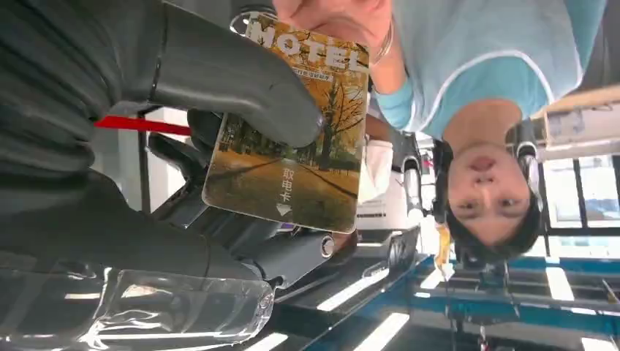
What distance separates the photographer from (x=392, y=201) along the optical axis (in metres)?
8.470

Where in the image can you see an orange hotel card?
(292,153)

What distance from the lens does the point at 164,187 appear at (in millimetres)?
3704

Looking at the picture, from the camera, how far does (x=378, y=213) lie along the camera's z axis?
8582 millimetres
